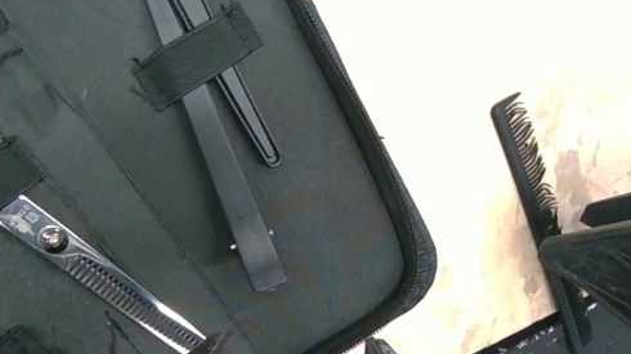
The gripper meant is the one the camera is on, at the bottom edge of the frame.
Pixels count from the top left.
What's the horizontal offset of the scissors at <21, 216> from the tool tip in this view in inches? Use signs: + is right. -3.6
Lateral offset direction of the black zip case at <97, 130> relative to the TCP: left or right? left
